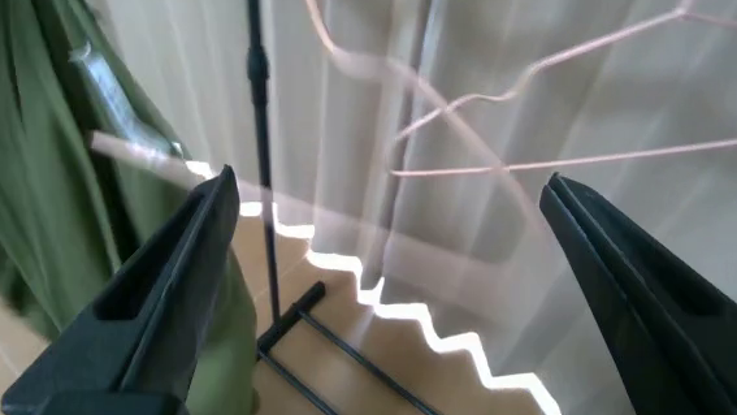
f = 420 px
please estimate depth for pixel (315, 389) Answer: It's 107.0 cm away.
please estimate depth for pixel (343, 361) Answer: It's 112.3 cm away.
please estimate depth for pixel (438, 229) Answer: It's 91.8 cm away.
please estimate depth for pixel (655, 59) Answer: It's 52.7 cm away.
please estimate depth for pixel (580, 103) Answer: It's 60.5 cm away.
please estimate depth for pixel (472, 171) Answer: It's 77.8 cm away.
